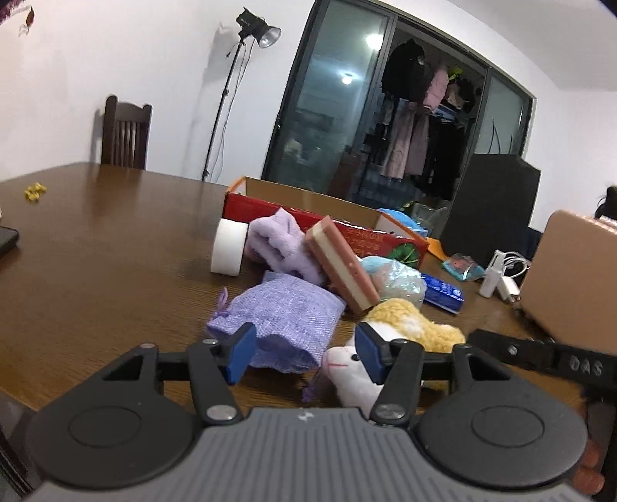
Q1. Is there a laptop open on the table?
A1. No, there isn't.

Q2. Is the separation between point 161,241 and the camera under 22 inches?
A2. Yes.

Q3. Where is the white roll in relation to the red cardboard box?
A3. Next to the box, in front of it

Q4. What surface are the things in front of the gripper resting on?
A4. They are on a brown wooden table.

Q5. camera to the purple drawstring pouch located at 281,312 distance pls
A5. Approximately 7.8 inches.

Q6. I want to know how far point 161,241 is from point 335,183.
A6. Approximately 66.8 inches.

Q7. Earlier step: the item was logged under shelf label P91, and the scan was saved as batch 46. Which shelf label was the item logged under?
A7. The item was logged under shelf label P91.

